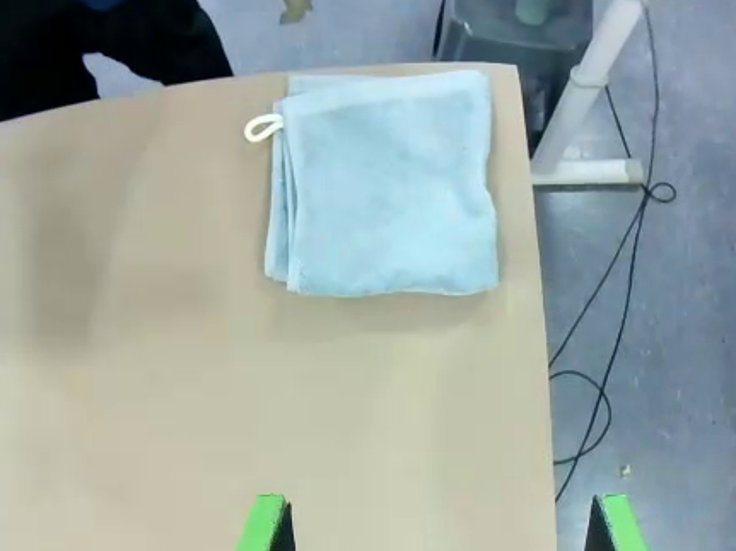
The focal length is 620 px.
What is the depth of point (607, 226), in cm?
140.3
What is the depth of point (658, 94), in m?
1.444
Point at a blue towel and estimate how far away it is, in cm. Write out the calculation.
Pixel: (383, 210)
Edges: (274, 190), (485, 181)
Size in the image = sqrt((485 - 274)^2 + (190 - 181)^2) = 211 px
True size ≈ 16.6 cm
Depth = focal length * true size / size in the image = 620 * 16.6 / 211 = 48.8 cm
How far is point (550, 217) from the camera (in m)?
1.401
